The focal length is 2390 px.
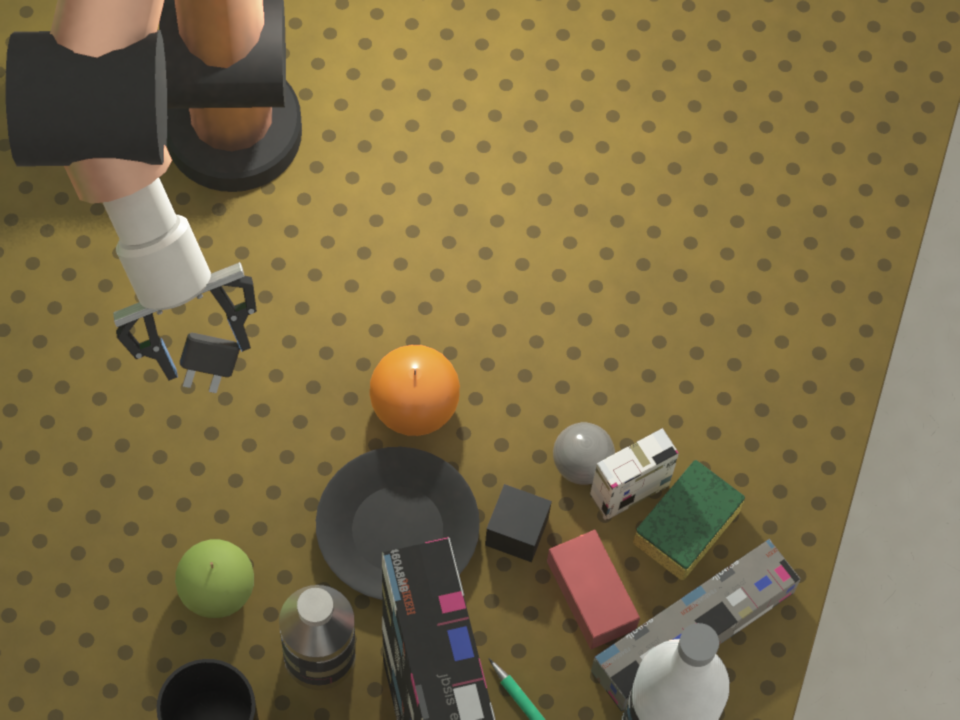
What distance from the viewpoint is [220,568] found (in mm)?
2100

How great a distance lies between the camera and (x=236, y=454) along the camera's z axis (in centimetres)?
221.3

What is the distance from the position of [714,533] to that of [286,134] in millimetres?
568

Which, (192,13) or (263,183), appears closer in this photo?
(192,13)

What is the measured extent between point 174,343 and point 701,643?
66.2 centimetres

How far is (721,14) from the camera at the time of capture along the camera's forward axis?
2425mm

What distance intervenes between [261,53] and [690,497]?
55.9 centimetres

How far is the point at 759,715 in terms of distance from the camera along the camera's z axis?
212.9 cm

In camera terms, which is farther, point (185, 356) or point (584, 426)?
point (584, 426)

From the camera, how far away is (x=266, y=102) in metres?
2.20

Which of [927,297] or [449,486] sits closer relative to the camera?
[449,486]

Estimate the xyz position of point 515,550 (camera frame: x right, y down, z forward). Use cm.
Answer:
(3.2, 17.2, 216.7)

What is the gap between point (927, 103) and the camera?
7.844 ft

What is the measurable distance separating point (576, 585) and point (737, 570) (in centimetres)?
14.5

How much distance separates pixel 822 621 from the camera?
291.2 centimetres

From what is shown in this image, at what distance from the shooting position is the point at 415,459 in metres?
2.20

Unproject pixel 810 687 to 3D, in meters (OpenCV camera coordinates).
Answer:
(0.397, 0.394, 2.878)
